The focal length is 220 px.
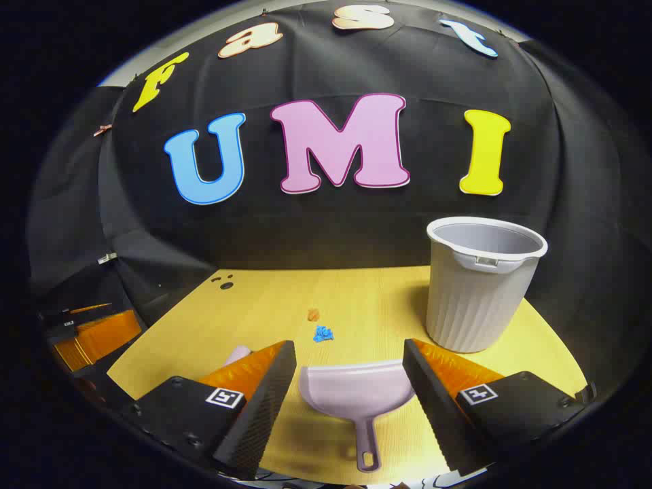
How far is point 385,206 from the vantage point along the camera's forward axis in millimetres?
668

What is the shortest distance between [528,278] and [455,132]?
1.886ft

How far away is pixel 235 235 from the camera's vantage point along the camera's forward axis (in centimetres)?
75.0

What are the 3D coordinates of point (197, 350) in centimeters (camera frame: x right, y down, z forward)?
(-30.3, 27.0, 38.0)

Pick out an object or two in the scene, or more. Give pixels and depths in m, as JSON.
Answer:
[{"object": "pink plastic dustpan", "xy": [356, 393], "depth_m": 0.277}]

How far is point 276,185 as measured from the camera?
67.0 cm

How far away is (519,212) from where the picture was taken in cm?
59.1

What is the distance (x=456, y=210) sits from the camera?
0.642m

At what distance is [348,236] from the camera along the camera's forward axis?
72.3 cm

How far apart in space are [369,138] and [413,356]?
65.4 centimetres

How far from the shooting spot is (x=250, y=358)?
10.8 centimetres

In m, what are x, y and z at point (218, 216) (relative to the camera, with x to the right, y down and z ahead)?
(-0.395, -0.115, 0.721)

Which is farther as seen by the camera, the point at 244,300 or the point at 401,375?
the point at 244,300

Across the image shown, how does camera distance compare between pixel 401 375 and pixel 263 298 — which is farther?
pixel 263 298

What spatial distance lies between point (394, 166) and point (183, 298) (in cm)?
84.5

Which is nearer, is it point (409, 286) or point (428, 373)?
point (428, 373)

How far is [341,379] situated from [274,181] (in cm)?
64.1

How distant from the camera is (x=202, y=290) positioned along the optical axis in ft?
2.152
